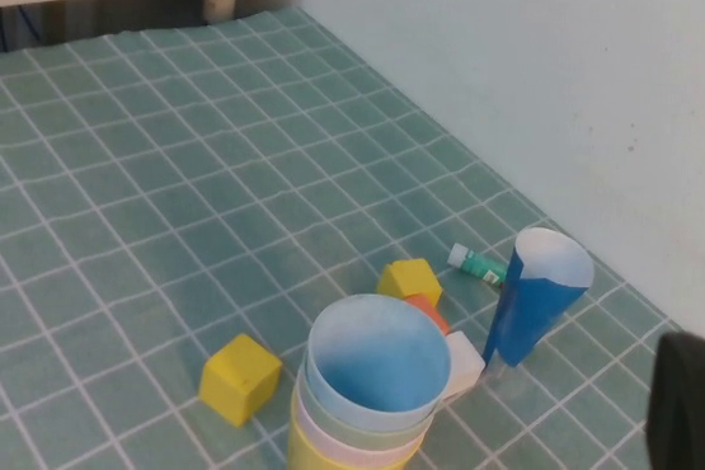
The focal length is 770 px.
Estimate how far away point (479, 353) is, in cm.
56.5
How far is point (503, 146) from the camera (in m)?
0.726
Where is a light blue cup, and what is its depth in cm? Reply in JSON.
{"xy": [379, 361], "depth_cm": 44.9}
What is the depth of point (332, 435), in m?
0.397
